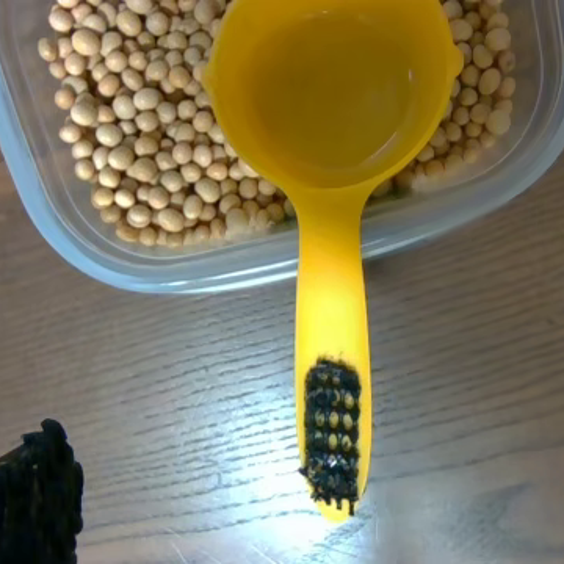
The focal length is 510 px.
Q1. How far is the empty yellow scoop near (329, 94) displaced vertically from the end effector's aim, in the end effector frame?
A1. 59 mm up.

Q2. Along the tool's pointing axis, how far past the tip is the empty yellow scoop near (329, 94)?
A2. 84 mm.

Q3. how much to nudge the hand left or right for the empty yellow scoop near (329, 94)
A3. 3 mm to the right.

